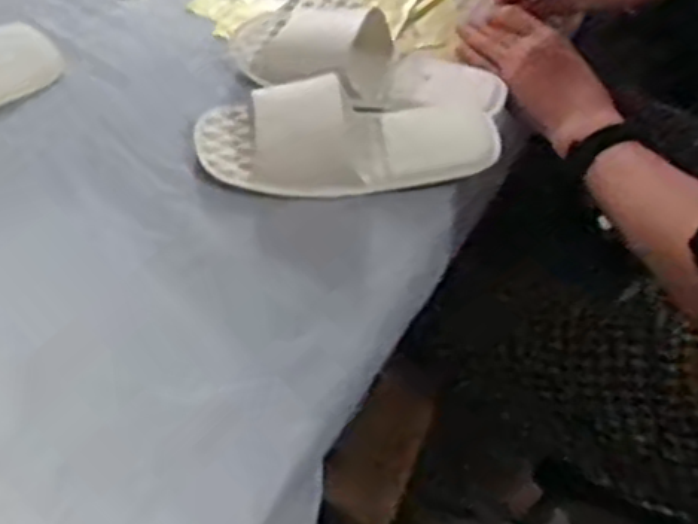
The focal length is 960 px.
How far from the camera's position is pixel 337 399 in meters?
0.629

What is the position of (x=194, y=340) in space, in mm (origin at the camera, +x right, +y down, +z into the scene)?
(-104, 52, 637)

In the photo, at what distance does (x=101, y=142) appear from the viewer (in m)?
0.742

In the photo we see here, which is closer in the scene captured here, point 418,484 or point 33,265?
point 33,265

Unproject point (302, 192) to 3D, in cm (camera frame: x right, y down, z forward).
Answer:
(-3.5, -5.2, 70.9)

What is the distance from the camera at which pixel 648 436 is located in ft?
2.521

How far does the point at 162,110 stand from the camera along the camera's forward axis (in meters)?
0.761

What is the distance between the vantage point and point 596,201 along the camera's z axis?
0.729 meters

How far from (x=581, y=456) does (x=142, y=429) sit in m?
0.368

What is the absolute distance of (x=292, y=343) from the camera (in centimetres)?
63.9

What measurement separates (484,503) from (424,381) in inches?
4.82

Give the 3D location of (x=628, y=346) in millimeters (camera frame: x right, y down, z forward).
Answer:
(207, 61, 751)

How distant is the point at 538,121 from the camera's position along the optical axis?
2.577 ft

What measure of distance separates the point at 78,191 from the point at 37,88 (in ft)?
0.401

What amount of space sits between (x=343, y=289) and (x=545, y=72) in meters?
0.256

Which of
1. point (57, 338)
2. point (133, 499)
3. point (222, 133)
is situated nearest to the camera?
point (133, 499)

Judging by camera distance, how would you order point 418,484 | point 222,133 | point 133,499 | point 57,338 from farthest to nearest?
point 418,484 → point 222,133 → point 57,338 → point 133,499

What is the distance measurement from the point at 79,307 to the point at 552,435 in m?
0.388

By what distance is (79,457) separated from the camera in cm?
59.2

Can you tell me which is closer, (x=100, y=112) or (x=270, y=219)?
(x=270, y=219)

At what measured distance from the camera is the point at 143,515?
57.6 cm

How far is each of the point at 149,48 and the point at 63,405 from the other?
0.339 m

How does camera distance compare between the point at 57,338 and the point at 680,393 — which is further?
the point at 680,393
